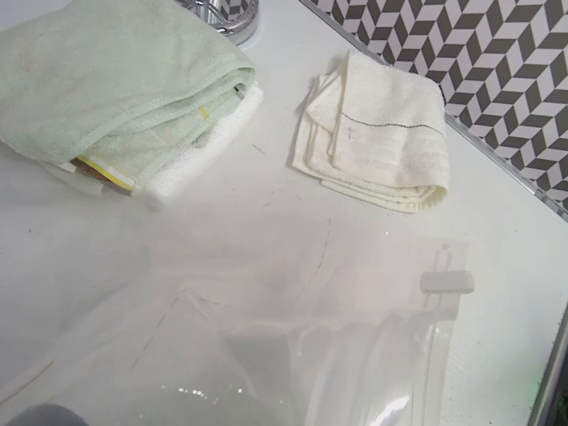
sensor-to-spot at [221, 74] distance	36.3 centimeters.
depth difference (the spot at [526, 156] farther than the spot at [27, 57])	18.9 centimeters.
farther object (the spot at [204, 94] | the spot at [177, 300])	The spot at [204, 94].
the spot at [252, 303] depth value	32.1 centimeters.
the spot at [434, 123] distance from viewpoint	42.8 centimeters.
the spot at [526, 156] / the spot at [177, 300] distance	49.0 centimeters.
